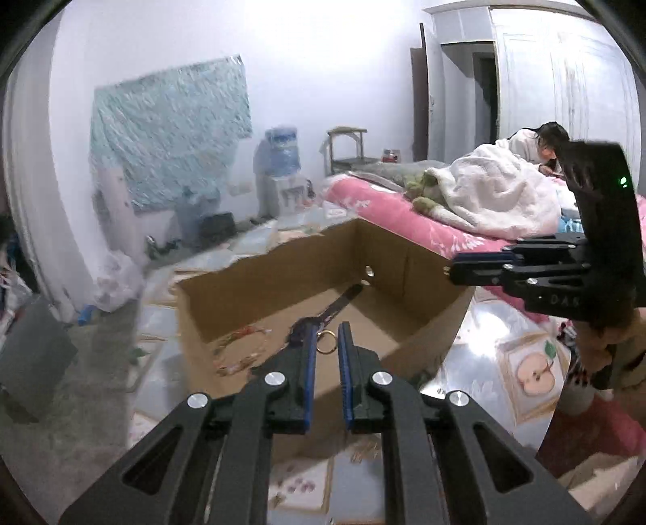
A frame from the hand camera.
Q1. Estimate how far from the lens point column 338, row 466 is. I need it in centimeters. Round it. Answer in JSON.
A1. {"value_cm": 19}

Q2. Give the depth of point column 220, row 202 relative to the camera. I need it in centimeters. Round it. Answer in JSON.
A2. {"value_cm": 186}

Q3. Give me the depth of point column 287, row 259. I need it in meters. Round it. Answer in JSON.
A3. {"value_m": 0.36}

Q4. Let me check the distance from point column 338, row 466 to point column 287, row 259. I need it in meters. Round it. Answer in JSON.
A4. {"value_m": 0.28}

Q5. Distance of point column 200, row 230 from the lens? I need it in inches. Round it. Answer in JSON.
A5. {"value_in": 60}

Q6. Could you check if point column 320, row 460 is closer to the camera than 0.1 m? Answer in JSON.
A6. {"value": false}

